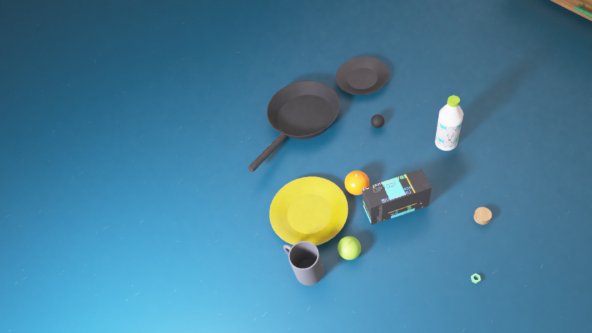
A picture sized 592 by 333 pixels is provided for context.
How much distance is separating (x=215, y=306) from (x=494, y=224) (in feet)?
2.498

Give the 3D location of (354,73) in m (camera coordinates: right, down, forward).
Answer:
(0.203, -0.325, 1.562)

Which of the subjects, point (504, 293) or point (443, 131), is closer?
point (504, 293)

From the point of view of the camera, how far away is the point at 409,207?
3.985 feet

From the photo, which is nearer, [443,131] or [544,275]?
[544,275]

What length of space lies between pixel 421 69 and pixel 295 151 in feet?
1.722

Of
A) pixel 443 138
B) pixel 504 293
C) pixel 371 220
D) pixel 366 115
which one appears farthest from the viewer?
pixel 366 115

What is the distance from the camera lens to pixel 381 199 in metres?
1.163

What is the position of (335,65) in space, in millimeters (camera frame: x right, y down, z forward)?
(142, -359, 1603)

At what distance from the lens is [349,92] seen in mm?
1496

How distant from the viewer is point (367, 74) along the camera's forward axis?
1547mm

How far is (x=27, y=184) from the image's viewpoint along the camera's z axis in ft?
4.995

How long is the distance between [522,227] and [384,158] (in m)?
0.411

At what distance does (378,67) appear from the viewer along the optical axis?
1.547 meters

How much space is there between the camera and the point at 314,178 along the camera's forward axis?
1.321 meters

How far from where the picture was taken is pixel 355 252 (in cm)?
114.9

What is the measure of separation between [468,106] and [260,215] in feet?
2.388
